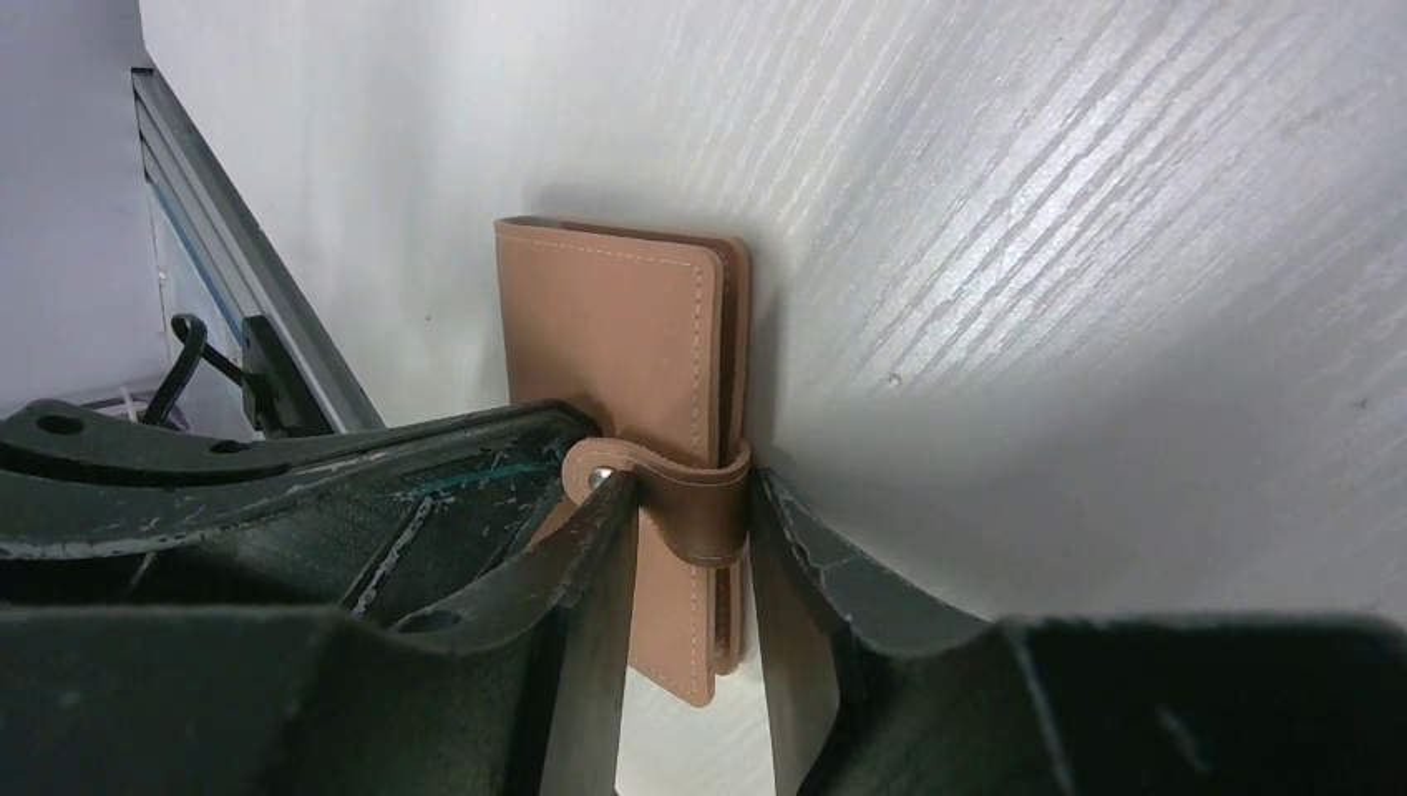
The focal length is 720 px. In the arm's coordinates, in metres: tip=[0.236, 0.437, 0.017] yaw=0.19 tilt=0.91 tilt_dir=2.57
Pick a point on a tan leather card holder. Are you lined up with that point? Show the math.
Tan leather card holder: at (623, 299)
Where the gripper would land if lowered vertically: (692, 481)
Error right in the image ≈ -0.017 m
Error up in the image ≈ 0.037 m
Image right, in the arm's axes = (cos(yaw), sin(yaw)) = (cos(0.19), sin(0.19)) = (0.982, 0.189)
Image up, in the arm's axes = (-sin(yaw), cos(yaw)) = (-0.189, 0.982)
Move = error right * image right + error up * image up = -0.017 * (0.982, 0.189) + 0.037 * (-0.189, 0.982) = (-0.024, 0.033) m
New position = tip + move = (0.236, 0.437) + (-0.024, 0.033) = (0.212, 0.470) m
Distance to move = sqrt((-0.024)^2 + 0.033^2) = 0.041 m
Lined up (within 0.02 m)? 0.041 >= 0.02, so no
